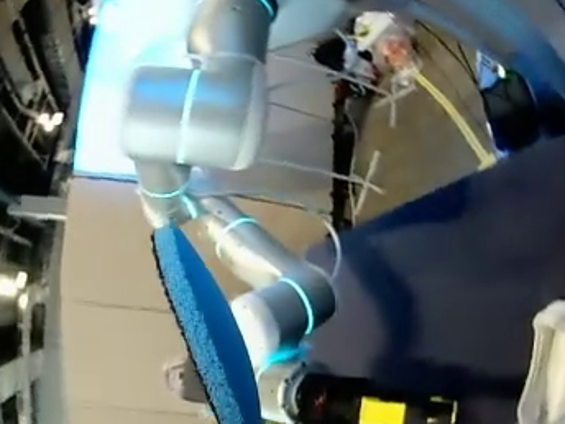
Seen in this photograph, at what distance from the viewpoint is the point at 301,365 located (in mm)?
439

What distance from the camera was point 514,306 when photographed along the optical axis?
409 mm

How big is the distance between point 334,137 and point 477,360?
245.1 centimetres

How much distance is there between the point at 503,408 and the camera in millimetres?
367

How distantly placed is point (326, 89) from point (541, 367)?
279.8 centimetres

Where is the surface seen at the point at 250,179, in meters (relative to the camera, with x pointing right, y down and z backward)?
(-0.217, -0.224, -2.395)

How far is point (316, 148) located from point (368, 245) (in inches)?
76.60

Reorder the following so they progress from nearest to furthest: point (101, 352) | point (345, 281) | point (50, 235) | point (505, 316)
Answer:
point (505, 316) → point (345, 281) → point (101, 352) → point (50, 235)

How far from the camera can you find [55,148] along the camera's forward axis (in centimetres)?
569.6

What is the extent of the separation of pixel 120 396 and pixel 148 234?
1.163 metres

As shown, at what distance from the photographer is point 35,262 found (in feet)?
17.855

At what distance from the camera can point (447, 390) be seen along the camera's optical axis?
1.577 feet

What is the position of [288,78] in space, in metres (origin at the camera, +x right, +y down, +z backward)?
(0.061, -1.099, -2.689)

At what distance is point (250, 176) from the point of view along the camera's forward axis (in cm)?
239.9

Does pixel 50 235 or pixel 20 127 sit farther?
pixel 50 235

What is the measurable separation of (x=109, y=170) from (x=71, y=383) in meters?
1.487

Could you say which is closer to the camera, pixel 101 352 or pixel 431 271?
pixel 431 271

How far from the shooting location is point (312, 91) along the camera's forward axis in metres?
2.761

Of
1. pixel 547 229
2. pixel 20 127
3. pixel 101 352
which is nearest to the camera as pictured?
pixel 547 229

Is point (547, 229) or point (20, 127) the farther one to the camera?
point (20, 127)

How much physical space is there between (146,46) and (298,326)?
5.685 ft

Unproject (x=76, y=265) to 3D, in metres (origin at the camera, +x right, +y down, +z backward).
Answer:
(-1.310, 0.286, -1.920)

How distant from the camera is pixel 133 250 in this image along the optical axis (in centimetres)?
204.8
